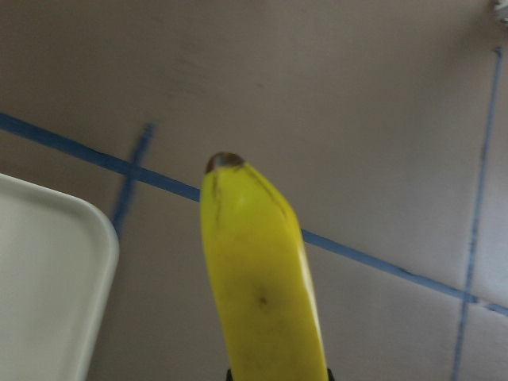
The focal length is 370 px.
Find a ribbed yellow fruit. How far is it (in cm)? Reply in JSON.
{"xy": [252, 244], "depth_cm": 10.7}
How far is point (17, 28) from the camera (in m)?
0.24
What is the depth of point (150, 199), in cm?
27.4
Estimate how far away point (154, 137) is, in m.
0.28
